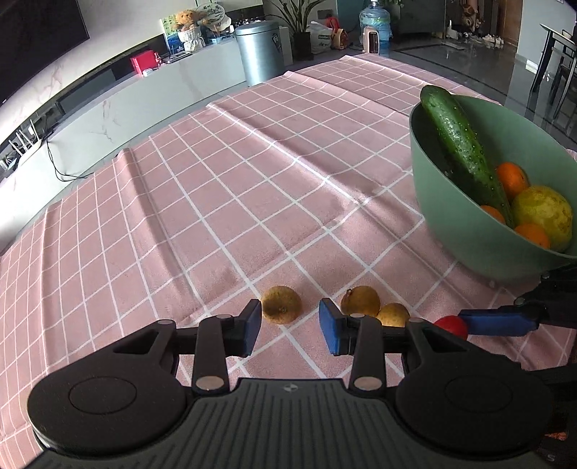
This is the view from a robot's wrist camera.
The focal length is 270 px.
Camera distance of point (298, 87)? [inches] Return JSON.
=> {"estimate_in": 16.3}
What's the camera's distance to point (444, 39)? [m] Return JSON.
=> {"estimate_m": 2.275}
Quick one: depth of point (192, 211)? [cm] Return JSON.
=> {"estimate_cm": 25.8}
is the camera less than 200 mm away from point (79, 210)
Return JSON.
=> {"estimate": false}
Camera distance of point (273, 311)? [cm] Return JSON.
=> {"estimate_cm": 16.7}
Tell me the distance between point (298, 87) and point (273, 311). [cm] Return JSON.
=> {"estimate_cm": 39.8}
